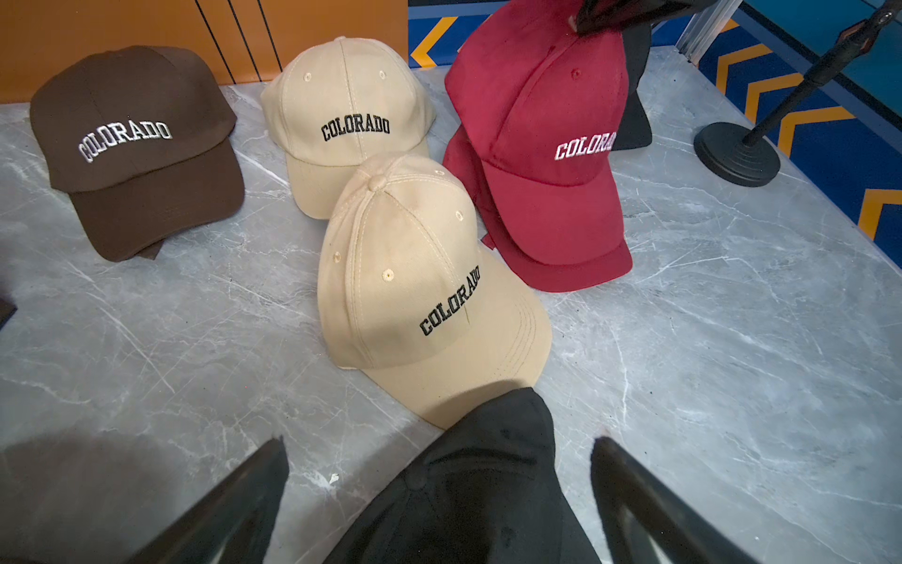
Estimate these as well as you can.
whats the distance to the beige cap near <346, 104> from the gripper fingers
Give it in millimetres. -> 355 mm
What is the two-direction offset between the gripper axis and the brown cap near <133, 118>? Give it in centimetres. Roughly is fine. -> Left: 30 cm, up: 8 cm
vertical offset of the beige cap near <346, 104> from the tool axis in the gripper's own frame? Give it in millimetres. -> Up: 88 mm
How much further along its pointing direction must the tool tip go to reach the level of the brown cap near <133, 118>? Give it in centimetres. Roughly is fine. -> 28 cm
